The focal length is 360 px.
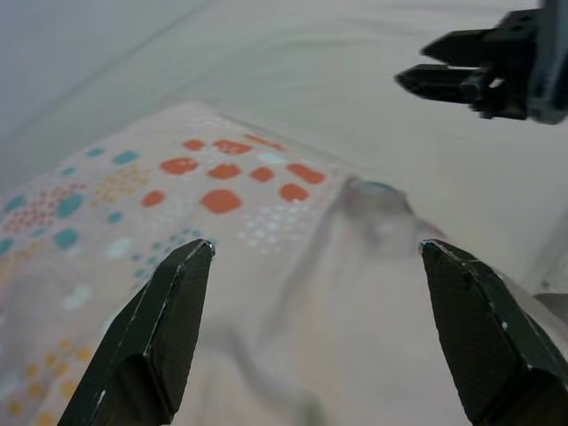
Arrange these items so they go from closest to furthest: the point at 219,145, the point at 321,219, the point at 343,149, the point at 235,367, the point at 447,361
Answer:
the point at 447,361, the point at 235,367, the point at 321,219, the point at 219,145, the point at 343,149

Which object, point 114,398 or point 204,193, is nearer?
point 114,398

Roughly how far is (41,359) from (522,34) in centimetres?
34.1

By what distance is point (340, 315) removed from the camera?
0.842 feet

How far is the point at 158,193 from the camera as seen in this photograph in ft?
0.96

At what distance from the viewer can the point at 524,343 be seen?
0.222ft

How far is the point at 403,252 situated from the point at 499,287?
0.777ft

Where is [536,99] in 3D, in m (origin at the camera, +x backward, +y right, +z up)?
(-0.216, 0.147, 0.067)

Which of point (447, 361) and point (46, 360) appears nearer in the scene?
point (447, 361)

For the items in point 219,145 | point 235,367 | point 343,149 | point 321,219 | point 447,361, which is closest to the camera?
point 447,361

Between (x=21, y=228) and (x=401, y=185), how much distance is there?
1.170ft

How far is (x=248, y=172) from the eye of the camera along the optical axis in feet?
0.97

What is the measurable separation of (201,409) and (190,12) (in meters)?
0.91

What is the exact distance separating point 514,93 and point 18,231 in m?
0.40

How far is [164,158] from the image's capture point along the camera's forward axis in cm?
32.6

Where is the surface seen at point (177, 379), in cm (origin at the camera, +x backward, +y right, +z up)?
(-8.0, -2.4, -3.7)

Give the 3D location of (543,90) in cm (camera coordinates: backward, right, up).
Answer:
(-21.0, 14.7, 7.0)

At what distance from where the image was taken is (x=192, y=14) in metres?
0.87

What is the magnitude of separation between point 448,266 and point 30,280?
0.943 feet

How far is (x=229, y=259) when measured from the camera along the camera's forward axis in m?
0.24

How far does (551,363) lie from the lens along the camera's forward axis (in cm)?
6.4

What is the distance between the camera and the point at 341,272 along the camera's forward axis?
0.923 feet

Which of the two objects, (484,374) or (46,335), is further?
(46,335)
